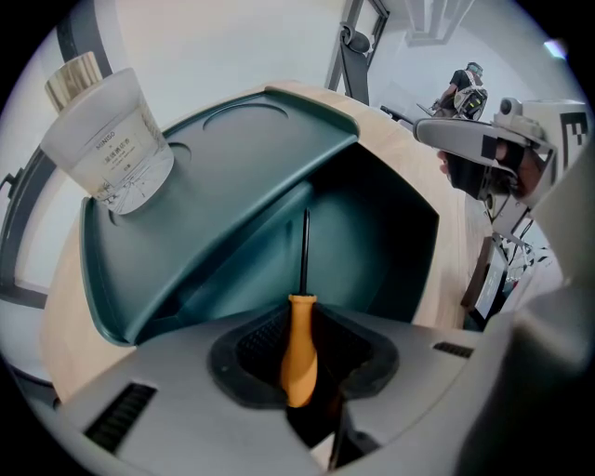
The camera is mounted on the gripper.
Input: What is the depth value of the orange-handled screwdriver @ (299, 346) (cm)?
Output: 9.1 centimetres
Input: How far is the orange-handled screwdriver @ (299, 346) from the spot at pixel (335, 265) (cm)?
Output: 7.5 centimetres
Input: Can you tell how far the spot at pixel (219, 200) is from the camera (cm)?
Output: 7.2 centimetres
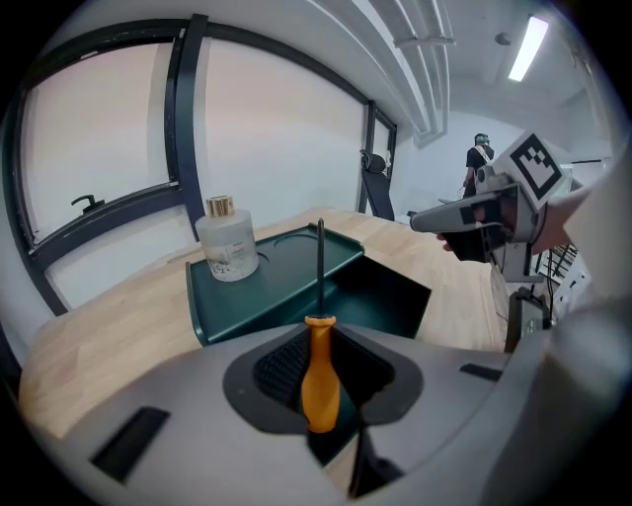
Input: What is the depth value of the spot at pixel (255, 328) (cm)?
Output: 13.2 centimetres
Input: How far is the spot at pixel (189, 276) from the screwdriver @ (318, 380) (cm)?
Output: 17.7 centimetres
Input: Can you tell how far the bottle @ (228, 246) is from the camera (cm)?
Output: 14.8 centimetres
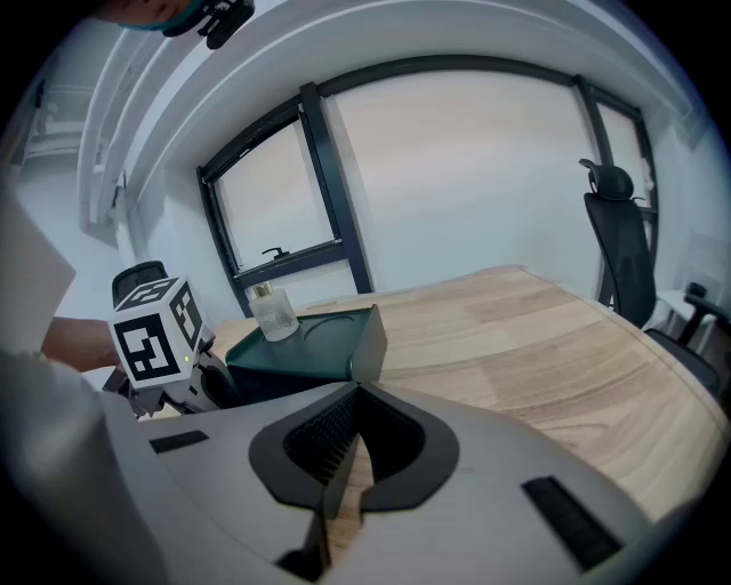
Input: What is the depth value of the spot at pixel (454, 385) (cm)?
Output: 18.4 centimetres
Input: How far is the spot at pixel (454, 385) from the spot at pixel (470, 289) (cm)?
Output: 29.1 centimetres
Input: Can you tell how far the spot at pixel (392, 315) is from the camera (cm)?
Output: 38.7 centimetres
